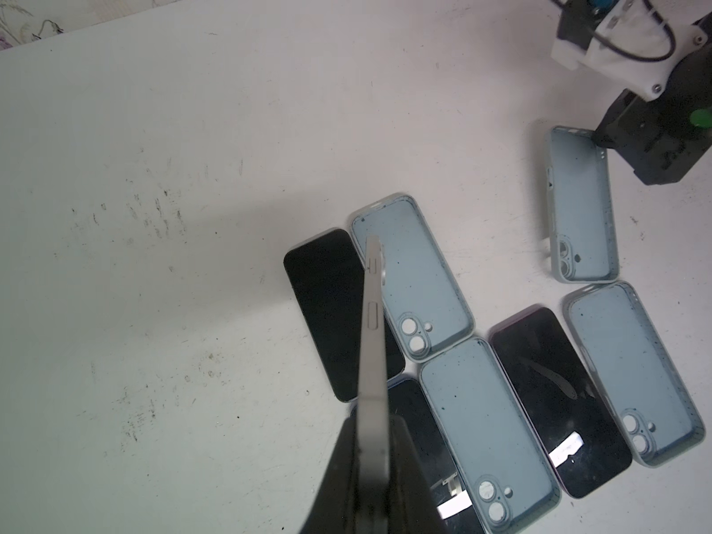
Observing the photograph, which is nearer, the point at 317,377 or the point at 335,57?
the point at 317,377

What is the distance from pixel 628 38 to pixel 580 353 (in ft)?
0.82

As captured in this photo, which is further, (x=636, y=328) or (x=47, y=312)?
(x=47, y=312)

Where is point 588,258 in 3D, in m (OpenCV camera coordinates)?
(0.242, -0.008, 0.296)

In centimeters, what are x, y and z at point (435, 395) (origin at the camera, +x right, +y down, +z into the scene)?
(7.6, 11.2, 27.8)

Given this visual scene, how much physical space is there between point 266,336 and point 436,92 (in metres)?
0.31

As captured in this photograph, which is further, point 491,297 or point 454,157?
point 454,157

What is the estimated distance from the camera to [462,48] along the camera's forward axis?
0.35m

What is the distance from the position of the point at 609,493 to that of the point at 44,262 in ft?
1.90

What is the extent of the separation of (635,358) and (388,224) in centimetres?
27.2

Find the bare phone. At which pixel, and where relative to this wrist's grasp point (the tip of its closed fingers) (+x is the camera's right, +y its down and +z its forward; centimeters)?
(332,307), offset (-2.7, -1.3, 19.9)

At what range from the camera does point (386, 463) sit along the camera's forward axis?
0.07 metres

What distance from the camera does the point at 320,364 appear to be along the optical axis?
0.29m

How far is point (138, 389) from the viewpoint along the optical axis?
29.4 cm

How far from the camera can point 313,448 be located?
27.7cm

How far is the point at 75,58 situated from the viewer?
0.37 metres

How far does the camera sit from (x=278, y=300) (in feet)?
1.00

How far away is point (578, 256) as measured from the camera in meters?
0.29
